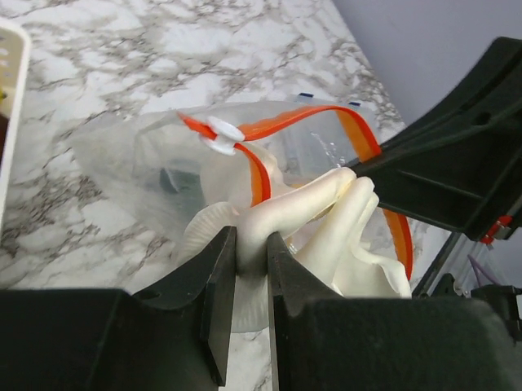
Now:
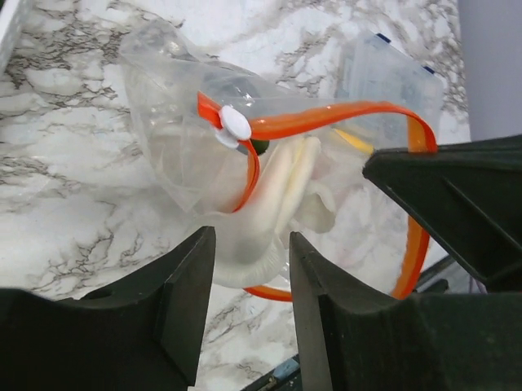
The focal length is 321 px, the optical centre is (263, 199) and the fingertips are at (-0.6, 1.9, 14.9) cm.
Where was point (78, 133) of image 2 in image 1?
[76, 274]
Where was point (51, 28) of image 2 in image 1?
[30, 195]
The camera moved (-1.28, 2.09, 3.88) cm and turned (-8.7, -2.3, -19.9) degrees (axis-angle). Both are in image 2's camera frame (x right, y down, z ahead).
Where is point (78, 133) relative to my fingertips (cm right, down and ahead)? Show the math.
In image 1: (76, 274)
Lens distortion: small
With the camera's turn undone = (76, 274) rotated by (8.7, 2.3, 19.9) degrees = (89, 161)
Shift in y = 161 - 133 = 28 px
Pixels from centre = 161 - 199 = -38 px
Depth = (focal length × move down - pixels from centre × move ahead) / shift = (321 × 2.09 - (-38) × 3.88) / 28 = (670.89 - (-147.44)) / 28 = 818.33 / 28 = 29.2 cm
Right of the camera ≈ -17.0 cm
Down from the camera ≈ -6.1 cm
From the fingertips = (right, down, depth) - fingertips = (-17.0, -6.1, 29.2) - (-0.6, 1.9, 14.9) = (-16.4, -8.0, 14.3) cm
Between the fingers? no
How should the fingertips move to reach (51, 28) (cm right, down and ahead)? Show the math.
In image 1: (30, 195)
Lens distortion: small
With the camera's turn undone = (30, 195) rotated by (8.7, 2.3, 19.9) degrees = (65, 70)
Shift in y = 70 - 28 = 42 px
Pixels from centre = 70 - 199 = -129 px
Depth = (focal length × move down - pixels from centre × move ahead) / shift = (321 × 2.09 - (-129) × 3.88) / 42 = (670.89 - (-500.52)) / 42 = 1171.41 / 42 = 27.9 cm
Right of the camera ≈ -18.7 cm
Down from the camera ≈ -15.1 cm
From the fingertips = (right, down, depth) - fingertips = (-18.7, -15.1, 27.9) - (-0.6, 1.9, 14.9) = (-18.1, -17.0, 13.0) cm
Between the fingers? no
